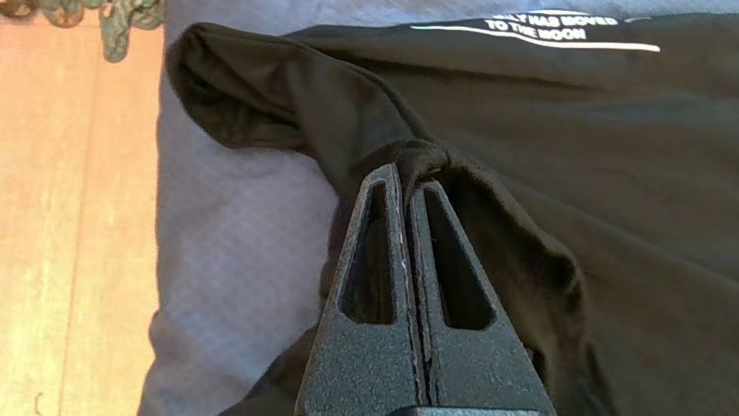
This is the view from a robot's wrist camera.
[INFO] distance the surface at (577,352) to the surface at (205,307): 19.3 cm
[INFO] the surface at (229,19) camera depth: 28.8 cm
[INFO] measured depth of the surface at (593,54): 30.2 cm
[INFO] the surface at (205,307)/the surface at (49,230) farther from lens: The surface at (49,230)
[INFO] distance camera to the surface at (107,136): 85.5 cm
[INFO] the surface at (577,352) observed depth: 23.8 cm
